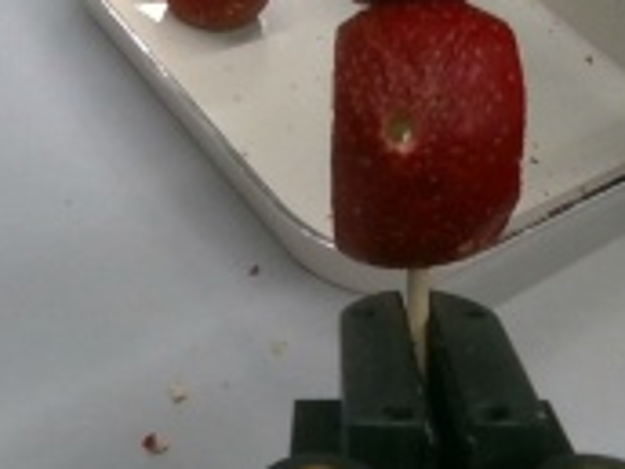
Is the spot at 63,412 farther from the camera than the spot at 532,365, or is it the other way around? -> spot at 532,365
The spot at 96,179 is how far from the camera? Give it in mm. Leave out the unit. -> 179
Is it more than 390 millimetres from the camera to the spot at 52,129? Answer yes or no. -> No
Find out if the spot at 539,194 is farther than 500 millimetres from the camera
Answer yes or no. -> No
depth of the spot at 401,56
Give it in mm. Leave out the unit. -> 74
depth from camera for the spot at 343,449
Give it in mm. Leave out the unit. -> 76
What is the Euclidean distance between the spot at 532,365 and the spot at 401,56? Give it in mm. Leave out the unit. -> 109
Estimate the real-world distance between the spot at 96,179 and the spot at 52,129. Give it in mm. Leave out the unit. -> 19
